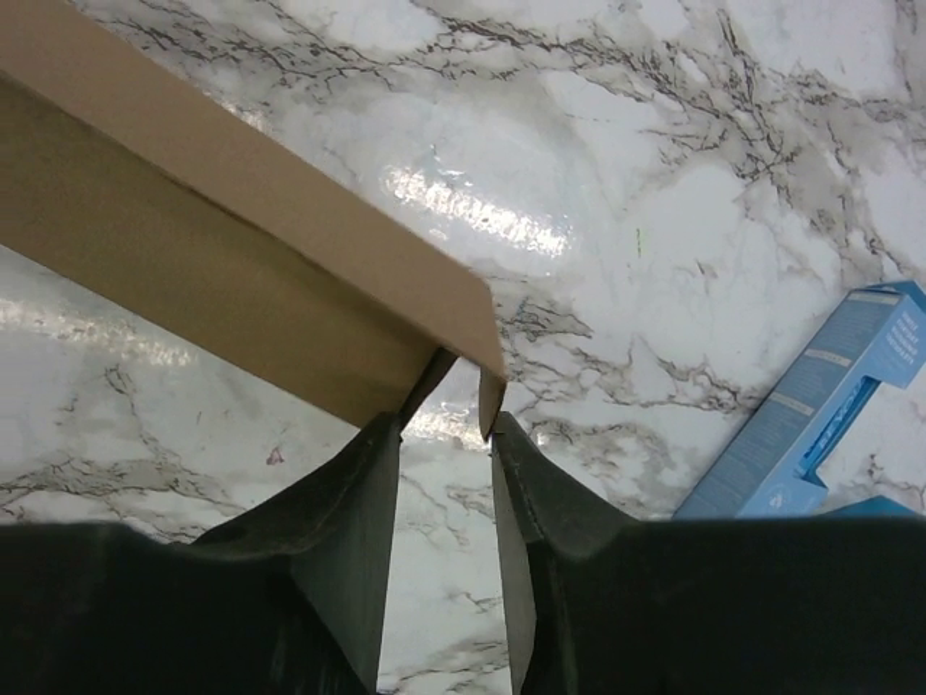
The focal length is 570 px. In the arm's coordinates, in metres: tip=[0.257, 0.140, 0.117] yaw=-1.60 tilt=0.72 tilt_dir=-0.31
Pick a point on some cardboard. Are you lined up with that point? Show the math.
Cardboard: pixel (287, 290)
Where the gripper would land, going straight down: (427, 400)
Offset right in the picture: about -0.038 m
Offset up in the picture: about 0.035 m
Picture right, in the arm's axes = (cos(yaw), sin(yaw)) = (cos(-1.60), sin(-1.60)) = (-0.029, -1.000)
Picture up, in the arm's axes = (-sin(yaw), cos(yaw)) = (1.000, -0.029)
Move = offset right * picture right + offset up * picture up = -0.038 * (-0.029, -1.000) + 0.035 * (1.000, -0.029) = (0.036, 0.037) m
Goal = tip + move = (0.257, 0.140) + (0.036, 0.037) = (0.293, 0.177) m
Distance to move = sqrt(0.036^2 + 0.037^2) = 0.052 m
Lined up (within 0.02 m)? 0.052 >= 0.02, so no
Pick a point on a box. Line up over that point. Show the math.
Box: pixel (865, 346)
Where the gripper would land, going straight down: (427, 400)
Offset right in the picture: about 0.227 m
Offset up in the picture: about -0.003 m
Picture right, in the arm's axes = (cos(yaw), sin(yaw)) = (cos(-1.60), sin(-1.60)) = (-0.029, -1.000)
Picture up, in the arm's axes = (-sin(yaw), cos(yaw)) = (1.000, -0.029)
Move = offset right * picture right + offset up * picture up = 0.227 * (-0.029, -1.000) + (-0.003) * (1.000, -0.029) = (-0.010, -0.227) m
Goal = tip + move = (0.257, 0.140) + (-0.010, -0.227) = (0.247, -0.087) m
Distance to move = sqrt((-0.010)^2 + (-0.227)^2) = 0.227 m
Lined up before moving (within 0.02 m)? 0.227 >= 0.02, so no
